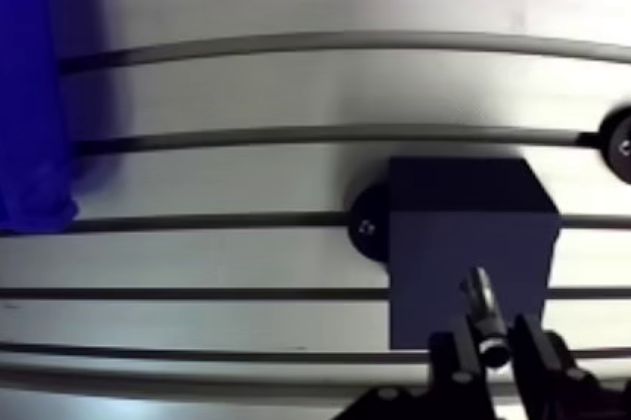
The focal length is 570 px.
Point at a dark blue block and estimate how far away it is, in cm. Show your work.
Pixel: (473, 214)
Edge pixels: (392, 253), (552, 251)
Size in the image = √((552 - 392)² + (253 - 251)²) = 160 px
Actual size ≈ 7.2 cm
Depth = focal length · actual size / size in the image = 570 · 7.2 / 160 = 25.6 cm
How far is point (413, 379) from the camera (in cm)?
38.0
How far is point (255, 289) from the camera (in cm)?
34.7
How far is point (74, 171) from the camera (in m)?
0.290
